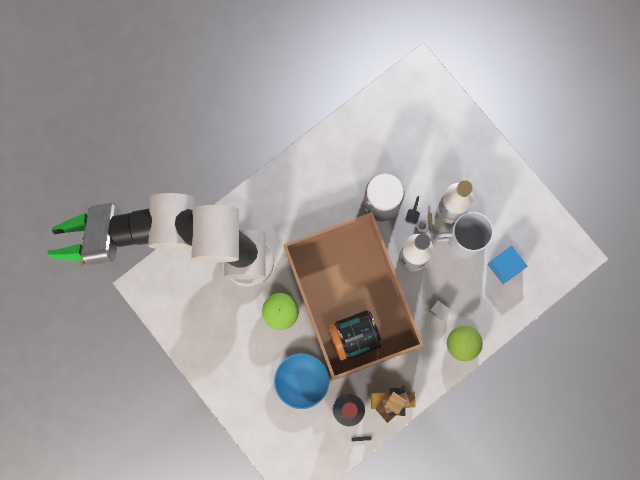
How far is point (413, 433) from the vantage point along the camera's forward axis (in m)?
2.987

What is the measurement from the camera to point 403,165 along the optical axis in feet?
7.294

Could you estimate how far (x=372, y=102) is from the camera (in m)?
2.246

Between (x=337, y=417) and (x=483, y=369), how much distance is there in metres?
1.121

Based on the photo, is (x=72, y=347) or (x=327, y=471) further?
(x=72, y=347)

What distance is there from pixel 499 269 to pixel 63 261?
4.906 ft

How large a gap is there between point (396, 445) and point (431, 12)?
53.16 inches

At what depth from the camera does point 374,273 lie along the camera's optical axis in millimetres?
2182

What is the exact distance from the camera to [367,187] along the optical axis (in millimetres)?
2086

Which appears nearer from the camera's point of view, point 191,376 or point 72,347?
point 191,376

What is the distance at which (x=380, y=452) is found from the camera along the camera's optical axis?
2.979 m

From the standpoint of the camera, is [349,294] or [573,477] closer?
[349,294]

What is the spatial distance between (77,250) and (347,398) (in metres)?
0.595

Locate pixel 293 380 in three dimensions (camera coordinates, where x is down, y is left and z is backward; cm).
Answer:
(29.9, 5.6, -214.6)

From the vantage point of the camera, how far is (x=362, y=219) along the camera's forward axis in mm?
2142

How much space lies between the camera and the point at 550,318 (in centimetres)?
304.0

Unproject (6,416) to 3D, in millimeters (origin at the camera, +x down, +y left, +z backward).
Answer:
(525, 932, -3000)
